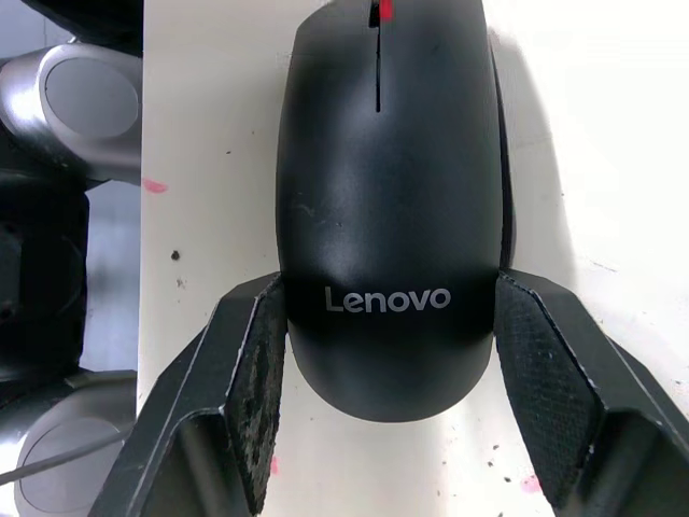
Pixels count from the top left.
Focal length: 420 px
> Which of the point at <567, 193> and the point at <351, 128> is at the greater distance from the camera?
The point at <567, 193>.
> Which of the point at <165, 185> and the point at <497, 281> is at the greater distance from the camera?
The point at <165, 185>.
> how far away is the point at <480, 289> from the camera in this shot
I need it in mm.
91 millimeters.
